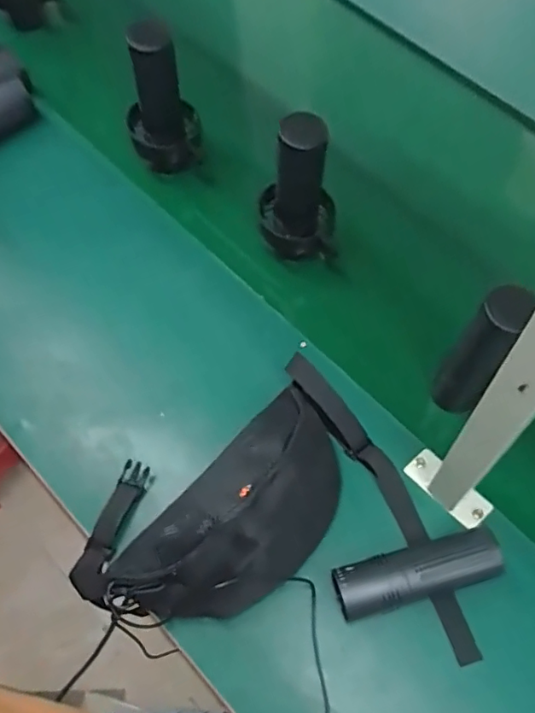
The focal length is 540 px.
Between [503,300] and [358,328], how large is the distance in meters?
0.544

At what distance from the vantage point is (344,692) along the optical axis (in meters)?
0.458

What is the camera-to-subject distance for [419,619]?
491mm

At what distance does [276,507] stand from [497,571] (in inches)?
9.06

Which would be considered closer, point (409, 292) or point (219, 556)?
point (219, 556)

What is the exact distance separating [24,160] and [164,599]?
69.8cm

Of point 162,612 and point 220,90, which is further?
point 220,90

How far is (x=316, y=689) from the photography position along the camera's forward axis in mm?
464

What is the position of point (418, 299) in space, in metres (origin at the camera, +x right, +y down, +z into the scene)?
(0.277, -0.079, 1.023)

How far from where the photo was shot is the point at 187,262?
79.4 cm

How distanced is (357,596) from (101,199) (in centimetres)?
66.1

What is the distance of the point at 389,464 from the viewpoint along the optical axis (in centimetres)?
58.5

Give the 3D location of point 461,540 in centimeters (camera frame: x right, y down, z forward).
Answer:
(19.3, 18.6, 49.7)

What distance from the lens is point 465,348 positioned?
0.579 meters

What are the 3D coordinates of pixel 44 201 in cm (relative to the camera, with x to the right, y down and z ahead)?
(-31.6, -19.5, 88.1)

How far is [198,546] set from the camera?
475mm

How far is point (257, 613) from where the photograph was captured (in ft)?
1.670

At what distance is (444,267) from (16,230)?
680 millimetres

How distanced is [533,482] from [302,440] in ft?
1.048

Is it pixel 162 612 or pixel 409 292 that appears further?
pixel 409 292

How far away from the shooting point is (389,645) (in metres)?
0.480
